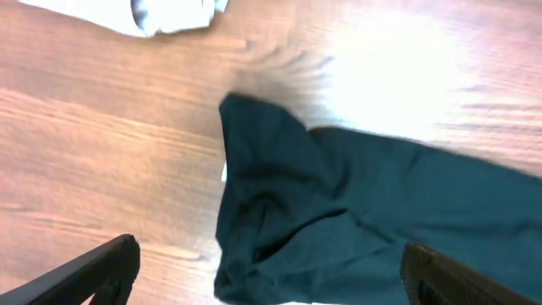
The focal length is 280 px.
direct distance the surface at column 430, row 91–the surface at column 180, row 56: 29.3 cm
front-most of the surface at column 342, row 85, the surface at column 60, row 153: The surface at column 342, row 85
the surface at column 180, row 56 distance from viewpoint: 33.3 cm
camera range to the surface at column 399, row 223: 32.3 cm
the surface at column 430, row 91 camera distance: 30.5 cm
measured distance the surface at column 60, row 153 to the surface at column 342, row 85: 38.5 cm
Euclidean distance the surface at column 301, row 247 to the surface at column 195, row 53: 26.6 cm
